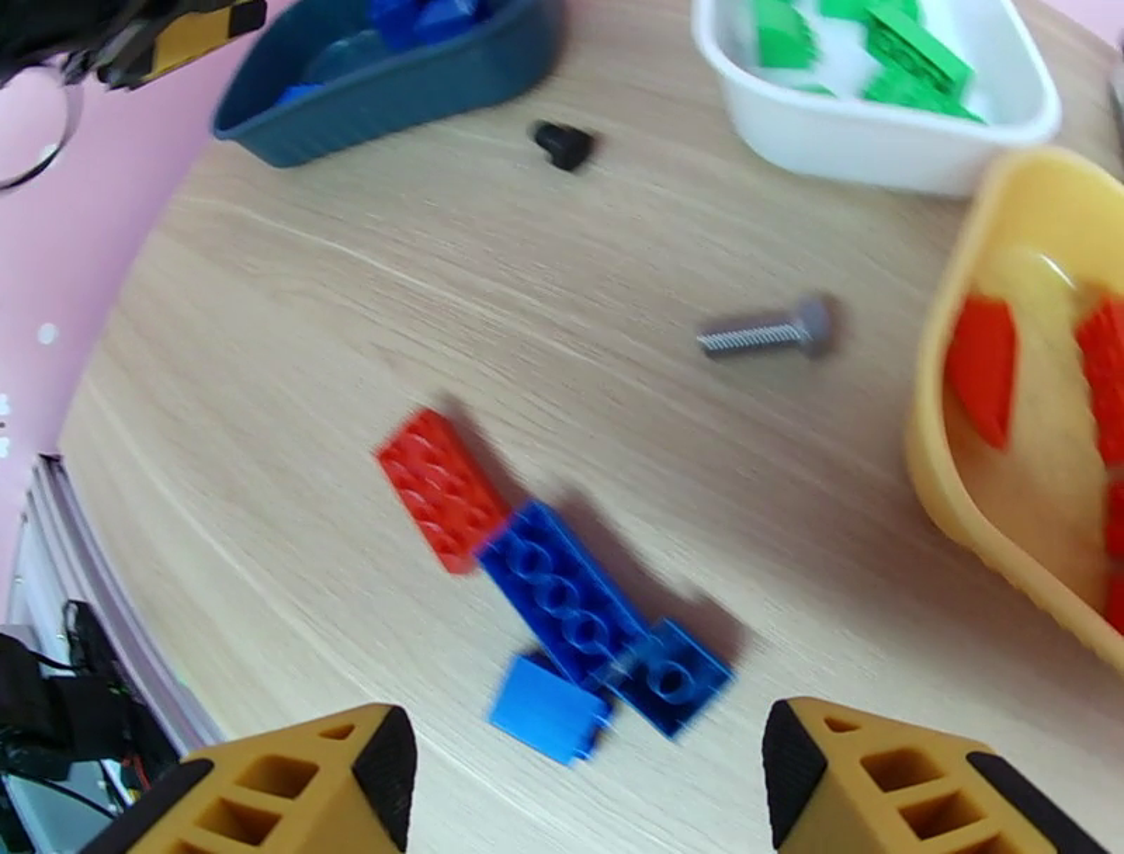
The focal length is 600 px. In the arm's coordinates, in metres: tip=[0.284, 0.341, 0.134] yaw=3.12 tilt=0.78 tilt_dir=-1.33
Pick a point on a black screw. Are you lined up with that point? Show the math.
Black screw: at (568, 146)
Where the gripper would land, going straight down: (668, 667)
Error right in the picture ≈ -0.033 m
Error up in the picture ≈ 0.222 m
Picture right, in the arm's axes = (cos(yaw), sin(yaw)) = (cos(3.12), sin(3.12)) = (-1.000, 0.022)
Picture up, in the arm's axes = (-sin(yaw), cos(yaw)) = (-0.022, -1.000)
Move = error right × picture right + error up × picture up = -0.033 × (-1.000, 0.022) + 0.222 × (-0.022, -1.000) = (0.028, -0.223) m
Goal = tip + move = (0.284, 0.341) + (0.028, -0.223) = (0.312, 0.118) m
Length of the move = √(0.028² + (-0.223)²) = 0.225 m
Lined up (within 0.02 m)? 0.225 ≥ 0.02, so no
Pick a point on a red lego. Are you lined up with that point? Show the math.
Red lego: at (439, 482)
Where the gripper would land, going straight down: (668, 667)
Error right in the picture ≈ -0.088 m
Error up in the picture ≈ 0.069 m
Picture right, in the arm's axes = (cos(yaw), sin(yaw)) = (cos(3.12), sin(3.12)) = (-1.000, 0.022)
Picture up, in the arm's axes = (-sin(yaw), cos(yaw)) = (-0.022, -1.000)
Move = error right × picture right + error up × picture up = -0.088 × (-1.000, 0.022) + 0.069 × (-0.022, -1.000) = (0.086, -0.071) m
Goal = tip + move = (0.284, 0.341) + (0.086, -0.071) = (0.370, 0.270) m
Length of the move = √(0.086² + (-0.071)²) = 0.112 m
Lined up (within 0.02 m)? 0.112 ≥ 0.02, so no
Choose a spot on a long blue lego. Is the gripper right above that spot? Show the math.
Long blue lego: at (583, 621)
Where the gripper would land, going straight down: (668, 667)
Error right in the picture ≈ -0.030 m
Error up in the picture ≈ 0.016 m
Picture right, in the arm's axes = (cos(yaw), sin(yaw)) = (cos(3.12), sin(3.12)) = (-1.000, 0.022)
Picture up, in the arm's axes = (-sin(yaw), cos(yaw)) = (-0.022, -1.000)
Move = error right × picture right + error up × picture up = -0.030 × (-1.000, 0.022) + 0.016 × (-0.022, -1.000) = (0.030, -0.017) m
Goal = tip + move = (0.284, 0.341) + (0.030, -0.017) = (0.314, 0.324) m
Length of the move = √(0.030² + (-0.017)²) = 0.034 m
Lined up (within 0.02 m)? 0.034 ≥ 0.02, so no
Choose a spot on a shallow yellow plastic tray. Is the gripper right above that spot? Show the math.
Shallow yellow plastic tray: at (1040, 245)
Where the gripper would land, going straight down: (668, 667)
Error right in the picture ≈ 0.180 m
Error up in the picture ≈ 0.154 m
Picture right, in the arm's axes = (cos(yaw), sin(yaw)) = (cos(3.12), sin(3.12)) = (-1.000, 0.022)
Picture up, in the arm's axes = (-sin(yaw), cos(yaw)) = (-0.022, -1.000)
Move = error right × picture right + error up × picture up = 0.180 × (-1.000, 0.022) + 0.154 × (-0.022, -1.000) = (-0.183, -0.150) m
Goal = tip + move = (0.284, 0.341) + (-0.183, -0.150) = (0.101, 0.191) m
Length of the move = √((-0.183)² + (-0.150)²) = 0.237 m
Lined up (within 0.02 m)? 0.237 ≥ 0.02, so no
